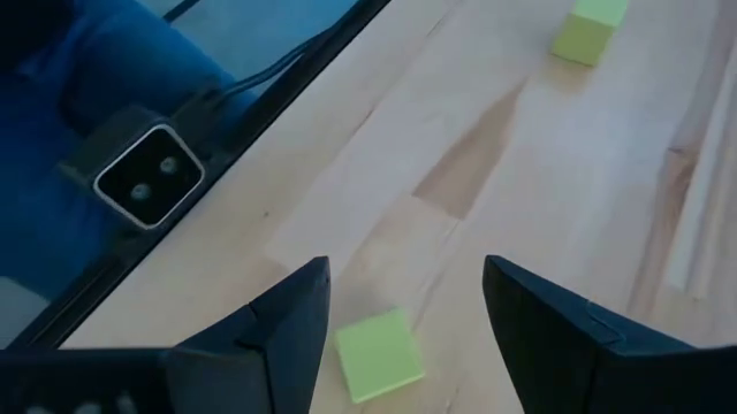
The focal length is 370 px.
**how far the light green cube near <378, 353> from gripper fingers
Roughly is fine. Use a full sentence.**
Distance from the claw tips to the light green cube near <378, 353> is estimated at 3 inches.

